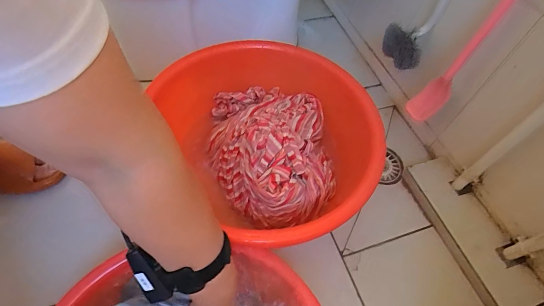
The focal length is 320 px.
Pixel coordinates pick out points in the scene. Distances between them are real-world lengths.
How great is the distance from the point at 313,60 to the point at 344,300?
0.465 meters

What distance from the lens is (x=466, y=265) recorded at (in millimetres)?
580

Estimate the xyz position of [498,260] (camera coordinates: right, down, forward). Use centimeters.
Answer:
(41.2, 19.5, 57.3)

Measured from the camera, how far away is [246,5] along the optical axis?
0.869 m

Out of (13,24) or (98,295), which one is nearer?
(13,24)

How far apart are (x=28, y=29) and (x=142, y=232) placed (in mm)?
182

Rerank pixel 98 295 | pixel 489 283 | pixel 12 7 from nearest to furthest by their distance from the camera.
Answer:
pixel 12 7 → pixel 98 295 → pixel 489 283

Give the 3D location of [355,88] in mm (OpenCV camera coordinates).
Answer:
(162, -126, 613)

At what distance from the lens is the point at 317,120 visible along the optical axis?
2.131 feet

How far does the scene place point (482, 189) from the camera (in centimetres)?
61.4

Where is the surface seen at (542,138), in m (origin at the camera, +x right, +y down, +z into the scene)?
(0.423, -0.023, 0.493)

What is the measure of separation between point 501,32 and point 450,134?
219mm

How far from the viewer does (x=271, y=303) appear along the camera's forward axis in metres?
0.406

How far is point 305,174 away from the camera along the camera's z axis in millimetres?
539

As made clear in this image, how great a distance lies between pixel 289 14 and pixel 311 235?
0.617 meters

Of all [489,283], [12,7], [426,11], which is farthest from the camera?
[426,11]

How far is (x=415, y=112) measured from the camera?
65.1cm

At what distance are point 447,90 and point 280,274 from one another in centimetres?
46.3

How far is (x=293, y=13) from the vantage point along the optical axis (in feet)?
2.715

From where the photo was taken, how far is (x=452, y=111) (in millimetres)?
663

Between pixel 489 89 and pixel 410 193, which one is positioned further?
pixel 410 193

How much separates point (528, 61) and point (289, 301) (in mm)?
516
